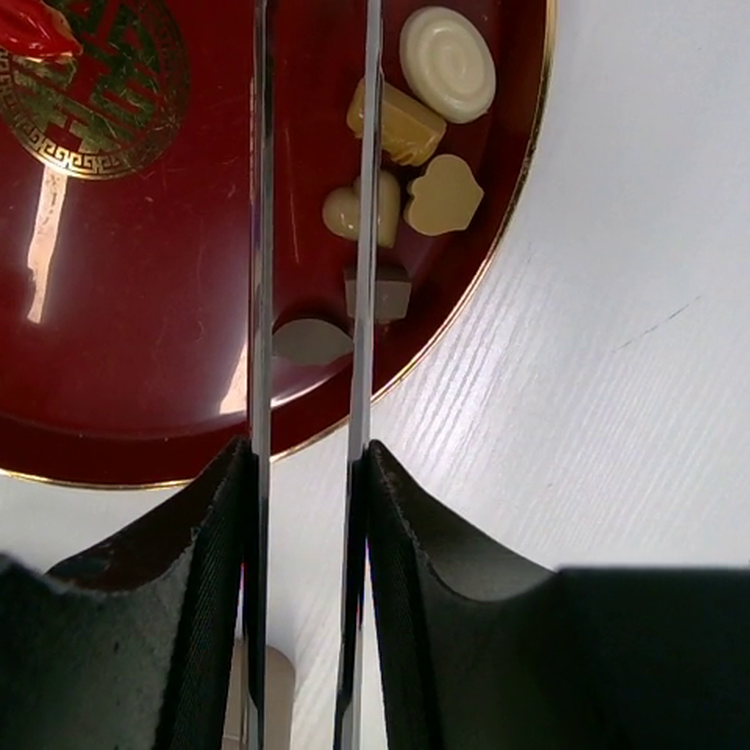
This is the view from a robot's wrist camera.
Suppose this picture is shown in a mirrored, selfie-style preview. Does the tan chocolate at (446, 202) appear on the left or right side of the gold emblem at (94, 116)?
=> Left
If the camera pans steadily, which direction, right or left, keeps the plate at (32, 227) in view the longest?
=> Left
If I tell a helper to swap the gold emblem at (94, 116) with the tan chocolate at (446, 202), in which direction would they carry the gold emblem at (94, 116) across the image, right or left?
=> Right
